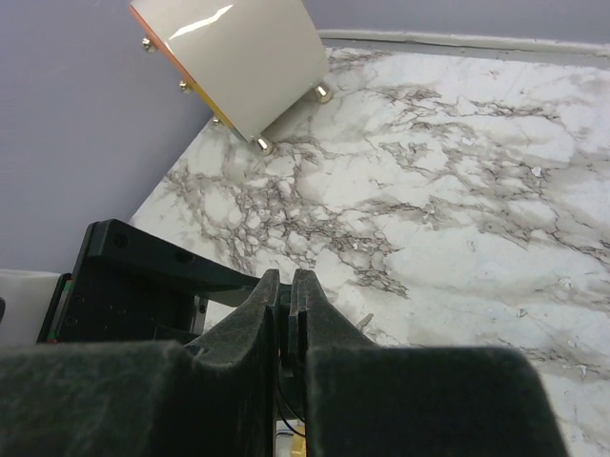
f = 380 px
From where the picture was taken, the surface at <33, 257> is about 67.4 cm away.
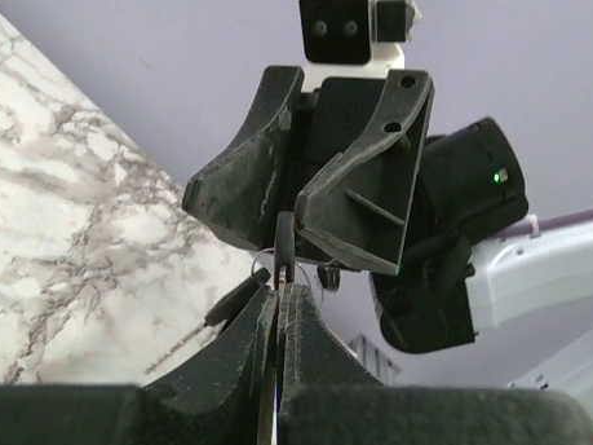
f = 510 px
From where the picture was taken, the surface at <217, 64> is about 66.4 cm away.
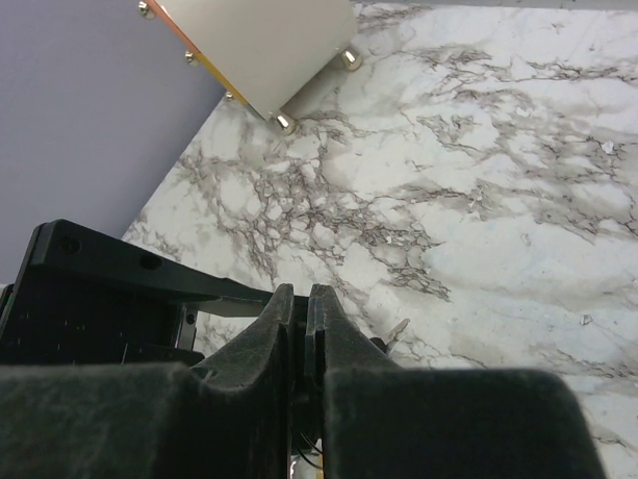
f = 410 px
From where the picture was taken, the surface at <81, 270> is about 17.2 cm away.
